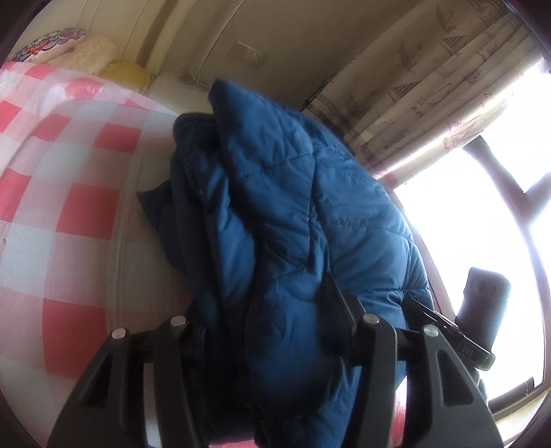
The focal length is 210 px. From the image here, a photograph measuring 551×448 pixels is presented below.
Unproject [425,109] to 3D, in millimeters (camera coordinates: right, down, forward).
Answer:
(414, -323, 407)

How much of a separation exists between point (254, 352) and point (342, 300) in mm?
47

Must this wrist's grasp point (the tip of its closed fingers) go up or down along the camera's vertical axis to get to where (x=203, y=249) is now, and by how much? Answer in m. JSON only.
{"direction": "up", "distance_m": 0.023}

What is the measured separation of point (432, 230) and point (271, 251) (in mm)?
744

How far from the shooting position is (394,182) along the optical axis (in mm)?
546

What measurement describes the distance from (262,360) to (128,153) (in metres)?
0.23

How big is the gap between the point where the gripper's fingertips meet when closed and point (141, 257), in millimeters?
102

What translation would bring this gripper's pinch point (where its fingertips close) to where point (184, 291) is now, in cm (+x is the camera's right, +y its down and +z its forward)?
(-6.6, 1.2, 1.0)

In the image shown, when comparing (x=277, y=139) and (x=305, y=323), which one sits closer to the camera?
(x=305, y=323)

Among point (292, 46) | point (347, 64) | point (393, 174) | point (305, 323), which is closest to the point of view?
point (305, 323)

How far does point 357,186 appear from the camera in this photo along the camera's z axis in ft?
0.48

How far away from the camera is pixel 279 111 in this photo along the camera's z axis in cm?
13.2

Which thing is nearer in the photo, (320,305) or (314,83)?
(320,305)

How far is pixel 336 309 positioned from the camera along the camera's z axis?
93 mm

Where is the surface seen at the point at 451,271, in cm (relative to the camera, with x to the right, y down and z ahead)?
(57.1, 14.2, 50.1)

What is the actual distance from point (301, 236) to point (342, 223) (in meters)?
0.03

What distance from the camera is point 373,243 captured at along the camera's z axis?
0.14 metres

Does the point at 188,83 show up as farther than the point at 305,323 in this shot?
Yes

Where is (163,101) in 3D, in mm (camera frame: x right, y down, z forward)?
(-348, -394, 512)

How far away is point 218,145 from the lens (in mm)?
125

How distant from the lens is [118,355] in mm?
49

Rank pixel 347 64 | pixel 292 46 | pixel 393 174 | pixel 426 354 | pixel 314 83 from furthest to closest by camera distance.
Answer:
pixel 314 83, pixel 292 46, pixel 347 64, pixel 393 174, pixel 426 354

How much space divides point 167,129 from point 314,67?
0.95 m

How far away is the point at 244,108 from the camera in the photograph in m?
0.12

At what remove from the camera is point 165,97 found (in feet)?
1.74

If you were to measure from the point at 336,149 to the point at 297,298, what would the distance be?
0.388ft

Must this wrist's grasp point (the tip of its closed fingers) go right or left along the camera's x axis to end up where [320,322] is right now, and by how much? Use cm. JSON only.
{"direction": "right", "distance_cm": 2.3}
